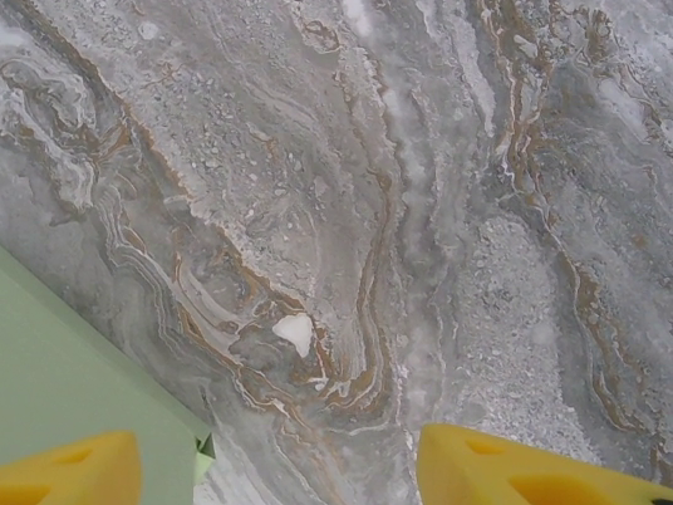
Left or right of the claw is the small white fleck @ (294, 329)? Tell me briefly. Easy: right.
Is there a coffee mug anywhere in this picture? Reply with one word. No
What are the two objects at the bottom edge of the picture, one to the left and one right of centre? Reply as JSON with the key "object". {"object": "gripper fingers"}
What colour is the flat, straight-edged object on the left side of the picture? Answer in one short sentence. It is pale green.
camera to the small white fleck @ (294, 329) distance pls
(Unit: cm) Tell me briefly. Approximately 24.6 centimeters.
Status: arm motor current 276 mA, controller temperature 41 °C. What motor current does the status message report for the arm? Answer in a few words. 276 mA
